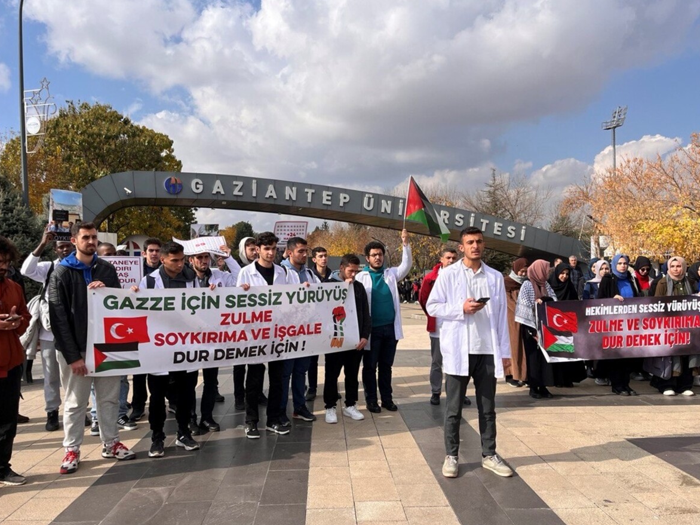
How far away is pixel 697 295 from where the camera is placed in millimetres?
7376

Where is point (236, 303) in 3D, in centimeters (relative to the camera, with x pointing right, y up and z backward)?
(-116, -42, -535)

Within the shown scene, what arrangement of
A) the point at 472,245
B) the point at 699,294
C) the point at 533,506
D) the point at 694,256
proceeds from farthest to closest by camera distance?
the point at 694,256 > the point at 699,294 > the point at 472,245 > the point at 533,506

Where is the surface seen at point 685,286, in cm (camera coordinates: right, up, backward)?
(490, -36, -754)

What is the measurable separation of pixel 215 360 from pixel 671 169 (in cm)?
2136

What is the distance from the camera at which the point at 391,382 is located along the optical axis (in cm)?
788

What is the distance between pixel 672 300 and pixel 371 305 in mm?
4438

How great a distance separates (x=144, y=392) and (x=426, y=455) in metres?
3.42

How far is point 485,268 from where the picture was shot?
178 inches

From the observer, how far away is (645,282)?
835cm

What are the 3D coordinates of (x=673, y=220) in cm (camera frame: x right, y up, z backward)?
(1242, 163, -1981)

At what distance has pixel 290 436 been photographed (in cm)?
539

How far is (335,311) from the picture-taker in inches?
233

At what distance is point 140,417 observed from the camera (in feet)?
20.3

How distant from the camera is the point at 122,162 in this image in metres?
32.9

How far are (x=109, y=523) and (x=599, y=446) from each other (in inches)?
168

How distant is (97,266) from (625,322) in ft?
22.0

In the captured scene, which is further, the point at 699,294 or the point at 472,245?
the point at 699,294

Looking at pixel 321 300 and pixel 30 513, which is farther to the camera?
pixel 321 300

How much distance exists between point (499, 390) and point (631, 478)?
3.33m

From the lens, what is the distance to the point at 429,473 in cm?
434

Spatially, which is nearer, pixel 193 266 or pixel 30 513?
pixel 30 513

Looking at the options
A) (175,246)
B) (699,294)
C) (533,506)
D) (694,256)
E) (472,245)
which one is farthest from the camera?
(694,256)
